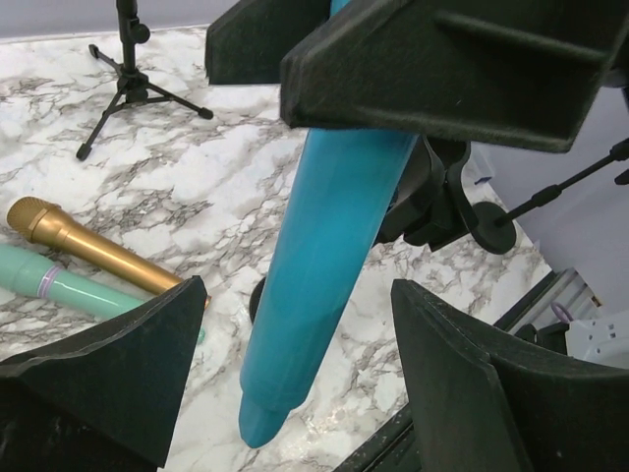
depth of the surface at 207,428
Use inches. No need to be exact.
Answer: Looks like 17 in.
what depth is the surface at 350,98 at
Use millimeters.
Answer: The camera is 79 mm from the surface at 350,98.
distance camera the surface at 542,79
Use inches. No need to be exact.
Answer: Its depth is about 4 in.
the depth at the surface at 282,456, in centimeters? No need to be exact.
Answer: Roughly 44 cm.
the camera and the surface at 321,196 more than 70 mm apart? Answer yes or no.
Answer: yes
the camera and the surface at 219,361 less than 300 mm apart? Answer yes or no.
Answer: no
